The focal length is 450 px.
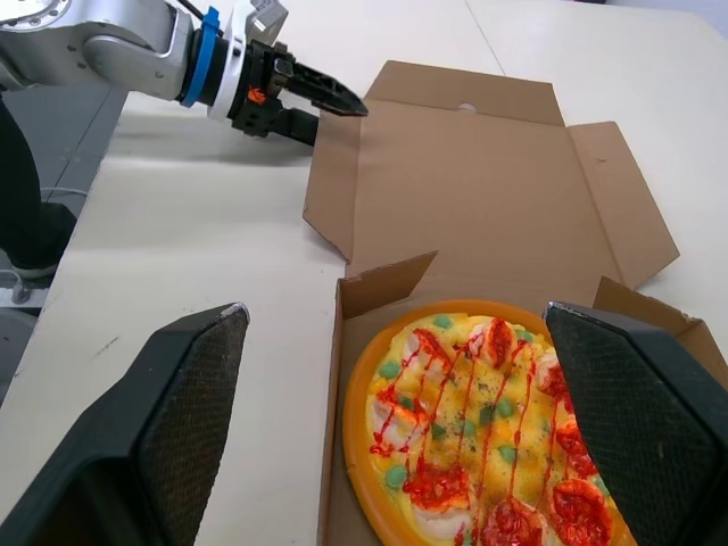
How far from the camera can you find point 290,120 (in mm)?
370

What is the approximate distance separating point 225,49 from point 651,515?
1.141 feet

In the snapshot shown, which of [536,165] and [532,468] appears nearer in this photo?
[532,468]

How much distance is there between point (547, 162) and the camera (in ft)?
1.366

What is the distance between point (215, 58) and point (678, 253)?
37.3 cm

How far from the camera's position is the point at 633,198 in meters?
0.379

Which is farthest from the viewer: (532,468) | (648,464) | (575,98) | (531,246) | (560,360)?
(575,98)

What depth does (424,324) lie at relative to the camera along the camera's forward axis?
0.920 feet

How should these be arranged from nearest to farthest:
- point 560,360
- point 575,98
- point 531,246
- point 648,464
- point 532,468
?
point 648,464 → point 560,360 → point 532,468 → point 531,246 → point 575,98

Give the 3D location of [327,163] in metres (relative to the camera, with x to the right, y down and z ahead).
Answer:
(-0.031, -0.091, 0.363)

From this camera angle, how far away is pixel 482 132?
431 millimetres

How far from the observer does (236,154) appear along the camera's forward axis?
37.1 centimetres

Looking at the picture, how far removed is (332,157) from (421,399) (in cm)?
21.4

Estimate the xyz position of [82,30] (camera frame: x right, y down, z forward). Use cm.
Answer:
(-17.2, -14.9, 26.9)

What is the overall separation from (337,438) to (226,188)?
0.211m

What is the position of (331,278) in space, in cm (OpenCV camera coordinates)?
(-2.4, 0.2, 31.3)

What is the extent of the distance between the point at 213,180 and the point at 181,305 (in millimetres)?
114

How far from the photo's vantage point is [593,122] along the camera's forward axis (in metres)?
0.477

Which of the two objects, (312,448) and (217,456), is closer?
(217,456)

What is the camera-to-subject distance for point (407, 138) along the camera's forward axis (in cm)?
41.0

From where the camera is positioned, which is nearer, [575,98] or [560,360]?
[560,360]

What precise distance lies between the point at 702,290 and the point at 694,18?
1.972ft

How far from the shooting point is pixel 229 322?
0.090m
